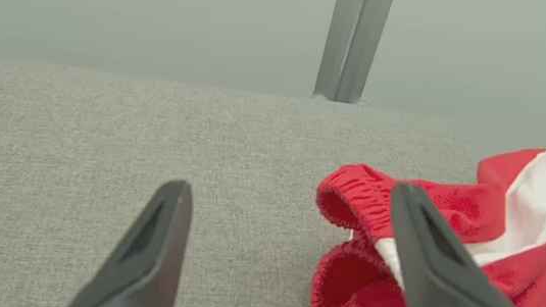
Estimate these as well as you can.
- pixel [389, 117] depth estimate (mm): 442
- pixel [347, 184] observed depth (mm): 191
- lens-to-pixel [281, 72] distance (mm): 726
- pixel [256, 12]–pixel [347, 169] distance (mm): 517
